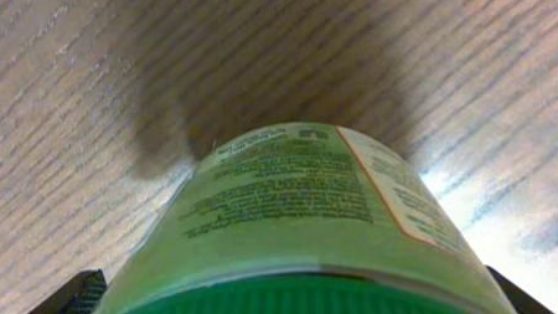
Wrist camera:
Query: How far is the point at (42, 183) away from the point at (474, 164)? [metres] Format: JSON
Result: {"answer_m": 0.136}
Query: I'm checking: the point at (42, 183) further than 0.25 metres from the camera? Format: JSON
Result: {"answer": false}
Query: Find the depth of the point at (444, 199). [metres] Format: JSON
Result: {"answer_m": 0.125}
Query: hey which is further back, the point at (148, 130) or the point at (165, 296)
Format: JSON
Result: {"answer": "point at (148, 130)"}
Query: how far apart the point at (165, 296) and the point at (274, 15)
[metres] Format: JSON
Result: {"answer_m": 0.081}
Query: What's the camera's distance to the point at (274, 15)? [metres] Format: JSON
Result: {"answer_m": 0.110}
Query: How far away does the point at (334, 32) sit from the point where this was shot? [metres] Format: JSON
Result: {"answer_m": 0.111}
